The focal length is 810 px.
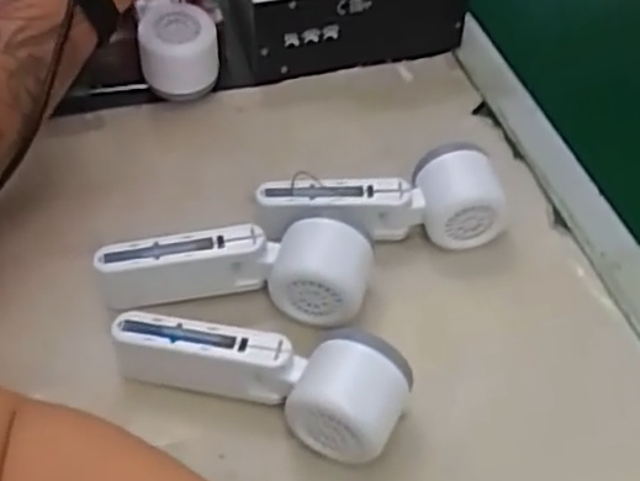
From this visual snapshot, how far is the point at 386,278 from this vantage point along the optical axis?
0.536 meters

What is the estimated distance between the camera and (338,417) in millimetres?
429

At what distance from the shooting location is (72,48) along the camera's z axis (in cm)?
50.9

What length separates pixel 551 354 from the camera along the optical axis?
501 mm

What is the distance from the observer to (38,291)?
53.0 centimetres

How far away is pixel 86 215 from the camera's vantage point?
0.573 m

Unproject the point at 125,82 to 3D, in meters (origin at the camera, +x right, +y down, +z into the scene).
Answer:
(-0.154, -0.126, 0.650)

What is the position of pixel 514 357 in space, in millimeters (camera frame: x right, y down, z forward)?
(122, 73, 501)

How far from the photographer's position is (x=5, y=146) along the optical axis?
48.6cm

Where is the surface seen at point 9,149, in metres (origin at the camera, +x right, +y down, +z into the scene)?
(-0.185, -0.054, 0.492)

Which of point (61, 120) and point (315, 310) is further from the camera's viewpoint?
point (61, 120)

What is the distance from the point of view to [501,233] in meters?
0.558

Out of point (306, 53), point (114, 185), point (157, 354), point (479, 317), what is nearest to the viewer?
point (157, 354)

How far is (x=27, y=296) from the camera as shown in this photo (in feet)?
1.732

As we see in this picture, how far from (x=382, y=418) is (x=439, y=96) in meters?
0.322

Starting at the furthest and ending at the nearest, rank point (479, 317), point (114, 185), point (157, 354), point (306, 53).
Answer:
point (306, 53), point (114, 185), point (479, 317), point (157, 354)

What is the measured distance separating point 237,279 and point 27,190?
0.177 meters

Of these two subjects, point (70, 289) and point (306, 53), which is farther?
point (306, 53)

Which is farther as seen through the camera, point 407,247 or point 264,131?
point 264,131

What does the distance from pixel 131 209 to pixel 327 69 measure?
0.678 feet

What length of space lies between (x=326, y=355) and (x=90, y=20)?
262 mm

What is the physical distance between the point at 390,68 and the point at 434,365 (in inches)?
11.45

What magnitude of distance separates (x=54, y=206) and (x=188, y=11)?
0.175m
